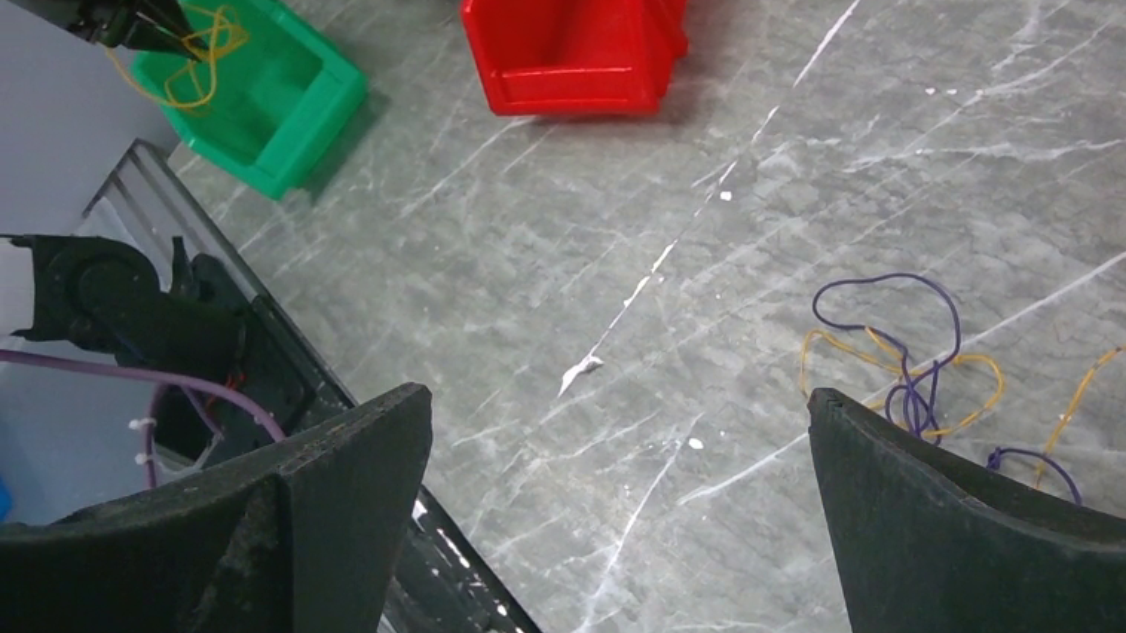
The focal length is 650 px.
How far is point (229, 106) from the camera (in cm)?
54.7
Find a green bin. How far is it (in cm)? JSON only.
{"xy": [274, 141], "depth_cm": 48.5}
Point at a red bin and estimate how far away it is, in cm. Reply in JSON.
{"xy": [571, 23], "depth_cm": 45.6}
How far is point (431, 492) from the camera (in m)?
0.40
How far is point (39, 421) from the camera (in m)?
0.58
